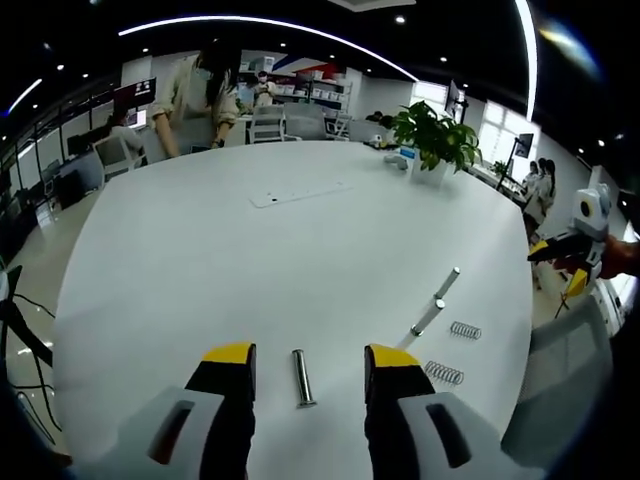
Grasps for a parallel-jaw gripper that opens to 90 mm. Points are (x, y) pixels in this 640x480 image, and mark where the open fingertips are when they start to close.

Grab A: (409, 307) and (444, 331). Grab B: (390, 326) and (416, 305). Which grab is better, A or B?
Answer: A

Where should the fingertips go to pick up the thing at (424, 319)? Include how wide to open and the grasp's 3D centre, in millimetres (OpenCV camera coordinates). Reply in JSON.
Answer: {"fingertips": [[415, 320], [437, 319]], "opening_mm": 33, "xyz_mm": [130, 81, 211]}

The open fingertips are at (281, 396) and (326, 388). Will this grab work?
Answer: Yes

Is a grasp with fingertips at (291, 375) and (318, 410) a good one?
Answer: No

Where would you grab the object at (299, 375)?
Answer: [[293, 344], [311, 415]]

